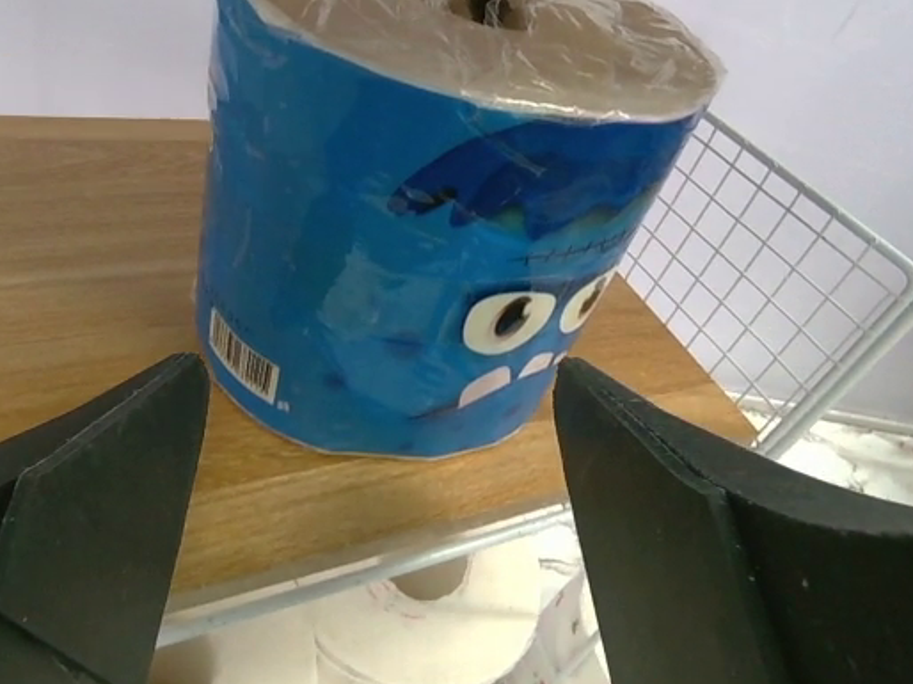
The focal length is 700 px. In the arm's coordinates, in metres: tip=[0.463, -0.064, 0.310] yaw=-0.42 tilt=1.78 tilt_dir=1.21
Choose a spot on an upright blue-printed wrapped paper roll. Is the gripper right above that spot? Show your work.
Upright blue-printed wrapped paper roll: pixel (416, 210)
Where the gripper would land: (372, 376)
Error right in the image ≈ -0.004 m
Error up in the image ≈ 0.001 m
Image right, in the arm's axes = (cos(yaw), sin(yaw)) = (cos(-0.42), sin(-0.42)) = (0.913, -0.408)
Image up, in the arm's axes = (-sin(yaw), cos(yaw)) = (0.408, 0.913)
Move = error right × image right + error up × image up = -0.004 × (0.913, -0.408) + 0.001 × (0.408, 0.913) = (-0.003, 0.003) m
Target = tip + move = (0.463, -0.064) + (-0.003, 0.003) = (0.460, -0.061) m
Distance to move = √((-0.003)² + 0.003²) = 0.004 m
Lined up (within 0.02 m)? 0.004 < 0.02, so yes
